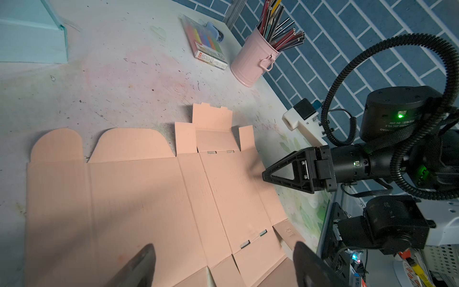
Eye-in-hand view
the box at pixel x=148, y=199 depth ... 7.5 in
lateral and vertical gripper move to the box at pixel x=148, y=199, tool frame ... 3.4 in to the left and 1.6 in down
